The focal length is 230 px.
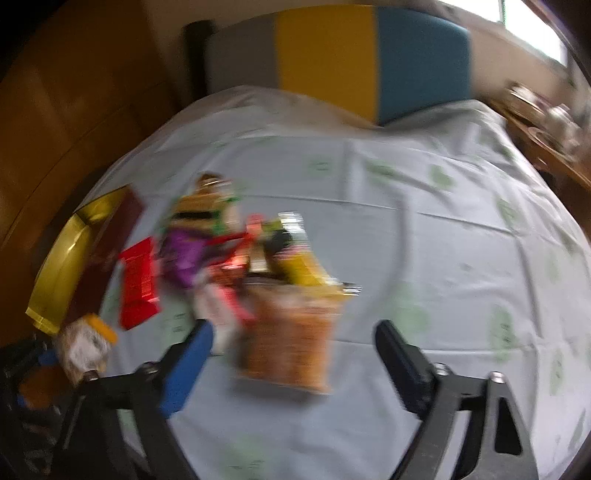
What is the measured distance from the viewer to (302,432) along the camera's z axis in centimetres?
14.0

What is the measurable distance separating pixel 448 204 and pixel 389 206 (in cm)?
9.1

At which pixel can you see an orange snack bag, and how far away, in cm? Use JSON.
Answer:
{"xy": [288, 340], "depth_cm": 15.9}

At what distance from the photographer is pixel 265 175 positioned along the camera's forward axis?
0.321 metres

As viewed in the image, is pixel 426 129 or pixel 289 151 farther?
pixel 426 129

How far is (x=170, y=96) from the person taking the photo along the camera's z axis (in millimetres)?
1049

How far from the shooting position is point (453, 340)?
16.3 centimetres

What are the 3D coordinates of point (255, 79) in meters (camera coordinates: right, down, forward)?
(-0.159, -0.748, 0.729)

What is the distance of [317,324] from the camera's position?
162mm

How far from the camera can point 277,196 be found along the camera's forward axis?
0.292 metres

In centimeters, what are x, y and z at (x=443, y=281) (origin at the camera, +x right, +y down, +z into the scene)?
(15.6, 2.4, 19.8)

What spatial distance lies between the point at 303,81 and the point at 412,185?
28.33 inches

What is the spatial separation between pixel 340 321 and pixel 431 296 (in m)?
0.097

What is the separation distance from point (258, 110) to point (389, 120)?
19.06 inches

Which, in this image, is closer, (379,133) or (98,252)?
(98,252)

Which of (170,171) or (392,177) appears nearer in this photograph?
(392,177)

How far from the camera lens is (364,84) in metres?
0.618

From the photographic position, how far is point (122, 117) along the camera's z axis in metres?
0.802
